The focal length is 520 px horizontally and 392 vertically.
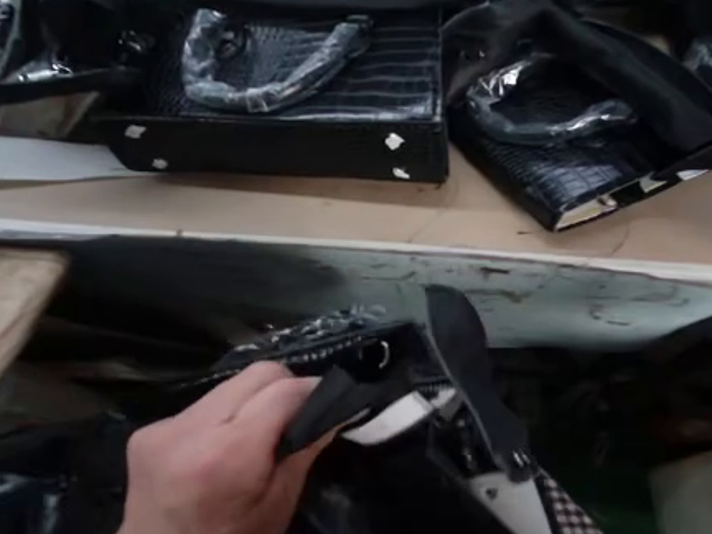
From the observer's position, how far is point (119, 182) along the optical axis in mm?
469

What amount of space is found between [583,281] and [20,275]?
44.3cm

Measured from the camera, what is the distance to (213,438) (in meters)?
0.193

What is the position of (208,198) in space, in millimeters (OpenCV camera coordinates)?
(-115, -73, 444)

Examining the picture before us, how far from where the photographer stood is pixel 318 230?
1.316 ft

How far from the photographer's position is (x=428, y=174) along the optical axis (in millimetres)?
374

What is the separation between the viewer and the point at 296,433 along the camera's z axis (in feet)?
0.621

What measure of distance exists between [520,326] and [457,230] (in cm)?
17.3

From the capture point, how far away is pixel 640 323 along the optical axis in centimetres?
42.7

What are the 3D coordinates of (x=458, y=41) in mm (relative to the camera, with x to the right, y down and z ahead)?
(77, -219, 375)

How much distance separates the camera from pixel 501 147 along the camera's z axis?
393 mm

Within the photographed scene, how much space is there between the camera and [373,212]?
0.403 metres

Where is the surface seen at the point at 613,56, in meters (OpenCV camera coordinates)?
(0.180, -0.196, 0.339)

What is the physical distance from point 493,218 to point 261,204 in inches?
7.22

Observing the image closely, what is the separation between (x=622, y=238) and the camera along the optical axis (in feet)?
1.141
